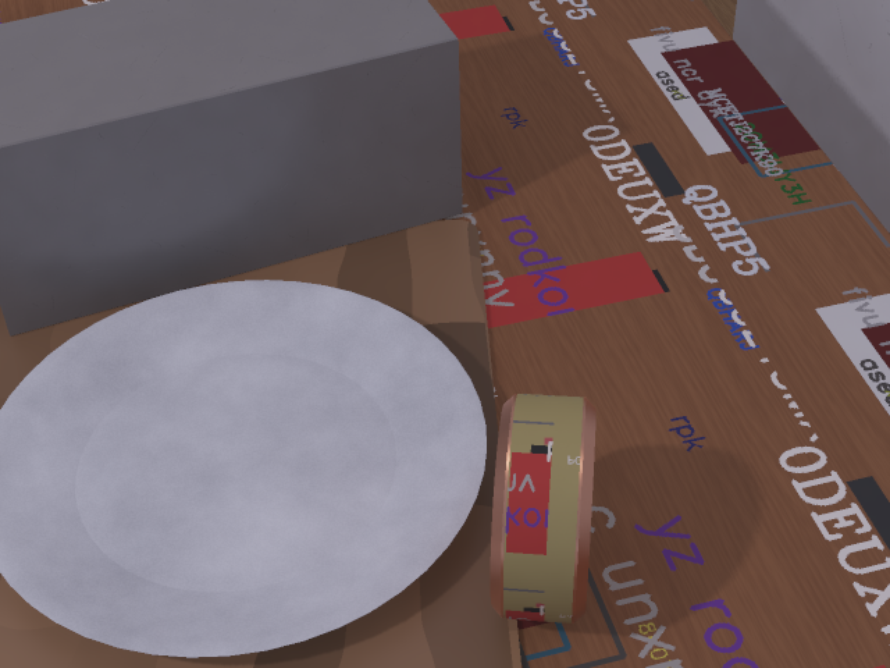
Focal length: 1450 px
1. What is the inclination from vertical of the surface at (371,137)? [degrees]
0 deg.
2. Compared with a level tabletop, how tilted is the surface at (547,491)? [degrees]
33 deg.
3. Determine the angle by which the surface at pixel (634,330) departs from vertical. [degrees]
90 deg.
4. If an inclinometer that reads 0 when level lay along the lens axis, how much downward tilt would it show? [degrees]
42 deg.
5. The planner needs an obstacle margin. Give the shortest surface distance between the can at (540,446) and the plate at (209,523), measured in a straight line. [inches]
0.4in.
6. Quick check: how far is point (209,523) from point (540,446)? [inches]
6.3in.
